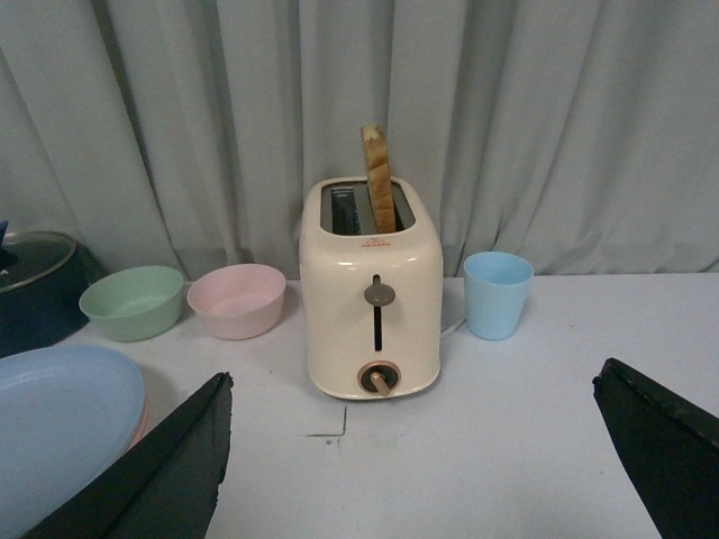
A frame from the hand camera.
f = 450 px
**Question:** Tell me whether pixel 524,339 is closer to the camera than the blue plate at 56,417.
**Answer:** No

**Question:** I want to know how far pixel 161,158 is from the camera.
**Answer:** 20.8 in

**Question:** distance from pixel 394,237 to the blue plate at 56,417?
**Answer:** 14.3 in

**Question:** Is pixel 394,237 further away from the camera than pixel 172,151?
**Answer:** No

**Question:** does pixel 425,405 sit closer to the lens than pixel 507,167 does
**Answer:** Yes

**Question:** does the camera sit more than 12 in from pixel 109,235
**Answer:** Yes

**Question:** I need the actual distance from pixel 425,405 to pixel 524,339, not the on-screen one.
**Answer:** 6.4 in

